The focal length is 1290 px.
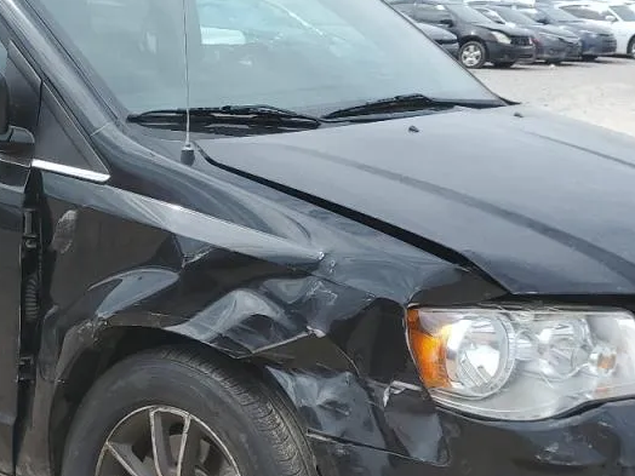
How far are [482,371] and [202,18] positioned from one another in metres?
1.43

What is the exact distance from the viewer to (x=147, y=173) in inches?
115

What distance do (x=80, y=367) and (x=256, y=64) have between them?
100 cm

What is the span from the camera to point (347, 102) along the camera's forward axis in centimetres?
355

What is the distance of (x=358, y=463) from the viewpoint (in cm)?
261

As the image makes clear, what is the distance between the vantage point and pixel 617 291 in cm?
265

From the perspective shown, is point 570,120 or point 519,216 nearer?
point 519,216

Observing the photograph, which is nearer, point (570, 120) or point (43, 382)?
point (43, 382)

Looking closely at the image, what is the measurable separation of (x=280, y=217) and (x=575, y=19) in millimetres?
32029

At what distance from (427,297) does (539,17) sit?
31.4 m

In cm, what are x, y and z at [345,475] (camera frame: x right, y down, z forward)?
(6, 48, 262)

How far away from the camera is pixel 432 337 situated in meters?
2.60

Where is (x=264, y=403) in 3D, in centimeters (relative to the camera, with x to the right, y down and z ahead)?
(-11, 35, 273)

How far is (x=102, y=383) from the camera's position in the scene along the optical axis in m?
2.99

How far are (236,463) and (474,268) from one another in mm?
654

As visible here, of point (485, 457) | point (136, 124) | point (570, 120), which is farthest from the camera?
point (570, 120)

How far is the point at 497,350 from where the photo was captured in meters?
2.60

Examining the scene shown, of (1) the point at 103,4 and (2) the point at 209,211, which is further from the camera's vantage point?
(1) the point at 103,4

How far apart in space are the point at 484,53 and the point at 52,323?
82.9 ft

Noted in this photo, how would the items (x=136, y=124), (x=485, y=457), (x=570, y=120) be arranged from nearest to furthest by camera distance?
(x=485, y=457) < (x=136, y=124) < (x=570, y=120)

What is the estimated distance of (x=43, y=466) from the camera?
125 inches

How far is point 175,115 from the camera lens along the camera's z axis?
3137 millimetres

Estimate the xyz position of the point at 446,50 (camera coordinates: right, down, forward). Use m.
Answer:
(0.43, -0.64, 4.54)
